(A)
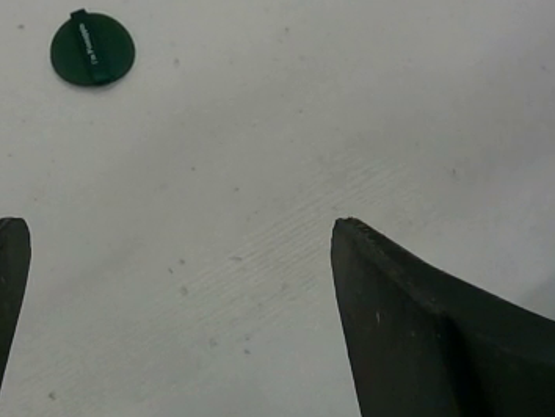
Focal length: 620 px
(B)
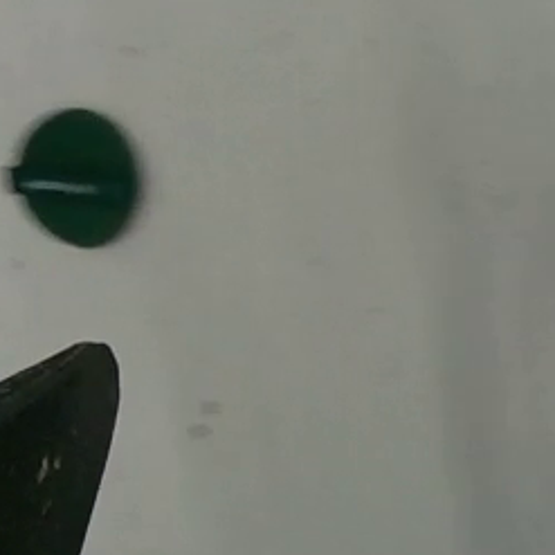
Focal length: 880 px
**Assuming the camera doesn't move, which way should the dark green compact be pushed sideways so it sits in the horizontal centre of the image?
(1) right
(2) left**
1

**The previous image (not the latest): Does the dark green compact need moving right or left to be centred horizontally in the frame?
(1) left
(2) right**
2

